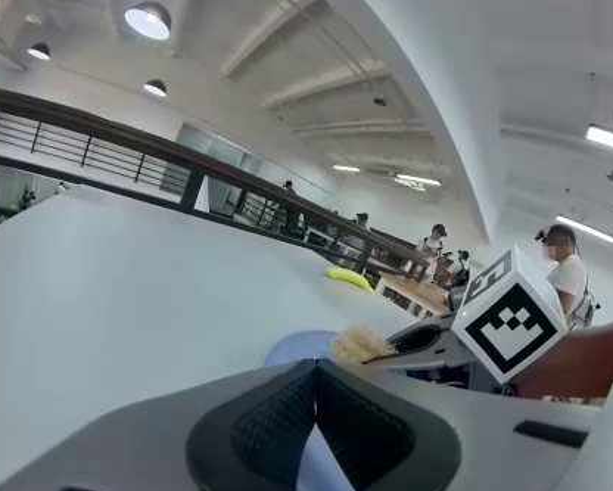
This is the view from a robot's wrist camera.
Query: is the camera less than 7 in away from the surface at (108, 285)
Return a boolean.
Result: false
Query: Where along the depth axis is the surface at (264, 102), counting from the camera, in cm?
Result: ~561.5 cm
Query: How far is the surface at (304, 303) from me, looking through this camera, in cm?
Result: ~45.2 cm
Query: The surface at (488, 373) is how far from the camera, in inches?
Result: ~5.4 in
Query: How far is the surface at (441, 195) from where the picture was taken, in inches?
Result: ~202.4 in
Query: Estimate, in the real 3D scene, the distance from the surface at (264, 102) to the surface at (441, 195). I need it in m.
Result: ~5.407 m
